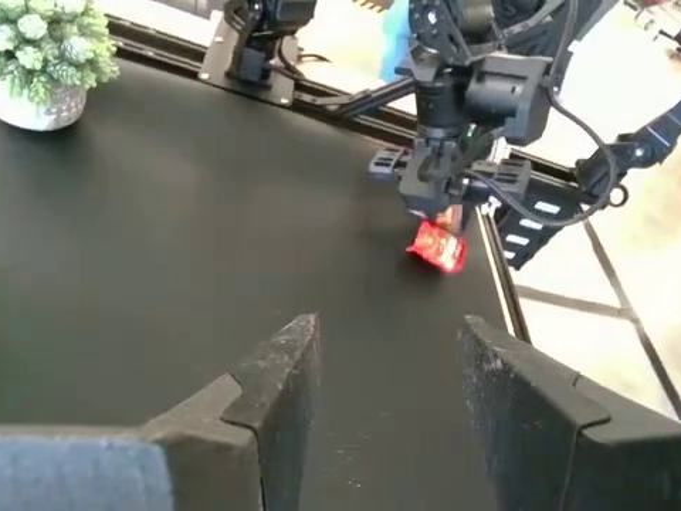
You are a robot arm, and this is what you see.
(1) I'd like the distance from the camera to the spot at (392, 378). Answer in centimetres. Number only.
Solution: 44.1
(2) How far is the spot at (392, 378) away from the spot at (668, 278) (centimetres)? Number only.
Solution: 264.4
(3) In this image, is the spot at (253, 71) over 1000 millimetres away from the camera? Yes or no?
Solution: no
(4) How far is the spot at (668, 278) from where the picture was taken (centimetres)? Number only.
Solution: 243.3
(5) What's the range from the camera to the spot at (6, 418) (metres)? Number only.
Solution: 0.315
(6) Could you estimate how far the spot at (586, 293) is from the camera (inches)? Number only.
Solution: 82.4
